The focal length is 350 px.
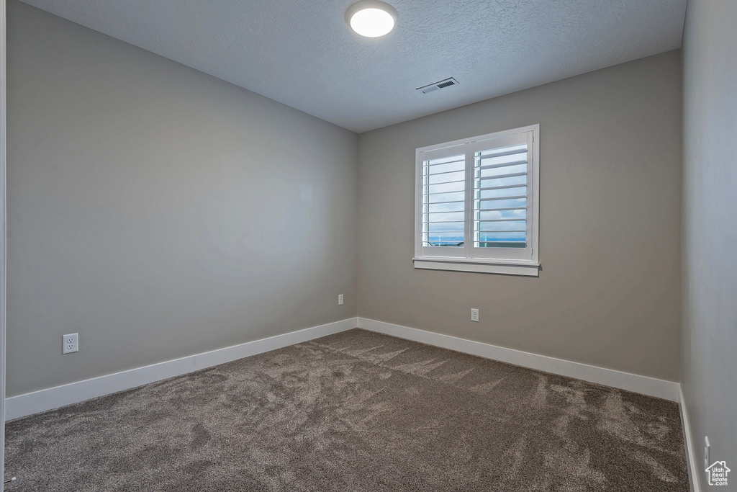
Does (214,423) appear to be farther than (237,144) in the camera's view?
No

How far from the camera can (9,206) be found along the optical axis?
2100 millimetres

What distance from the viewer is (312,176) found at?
3.97m

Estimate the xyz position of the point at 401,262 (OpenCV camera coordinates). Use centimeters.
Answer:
(38, 19, 409)

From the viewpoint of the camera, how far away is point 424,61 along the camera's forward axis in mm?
2719

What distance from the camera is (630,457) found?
181cm

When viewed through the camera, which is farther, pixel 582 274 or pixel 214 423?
pixel 582 274

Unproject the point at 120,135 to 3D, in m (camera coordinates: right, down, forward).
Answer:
(-1.79, -0.80, 2.53)

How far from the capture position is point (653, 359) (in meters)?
2.57

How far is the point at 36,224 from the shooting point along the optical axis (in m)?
2.20

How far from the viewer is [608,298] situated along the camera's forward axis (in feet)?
9.02

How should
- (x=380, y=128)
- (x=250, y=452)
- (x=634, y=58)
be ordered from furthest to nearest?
(x=380, y=128) > (x=634, y=58) > (x=250, y=452)

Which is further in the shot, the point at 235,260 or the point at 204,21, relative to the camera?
the point at 235,260

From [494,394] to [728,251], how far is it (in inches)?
74.2

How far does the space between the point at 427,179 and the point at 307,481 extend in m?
3.03

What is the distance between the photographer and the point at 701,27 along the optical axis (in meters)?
1.53

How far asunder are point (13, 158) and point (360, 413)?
265cm

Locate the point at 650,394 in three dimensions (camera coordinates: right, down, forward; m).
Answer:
(2.07, 1.09, 2.56)

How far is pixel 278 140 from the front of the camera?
3.60 metres

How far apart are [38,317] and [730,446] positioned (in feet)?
10.9

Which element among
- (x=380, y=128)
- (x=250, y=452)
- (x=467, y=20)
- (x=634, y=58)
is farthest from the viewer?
(x=380, y=128)

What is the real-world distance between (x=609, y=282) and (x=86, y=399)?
12.9 ft

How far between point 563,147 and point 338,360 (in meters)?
2.73
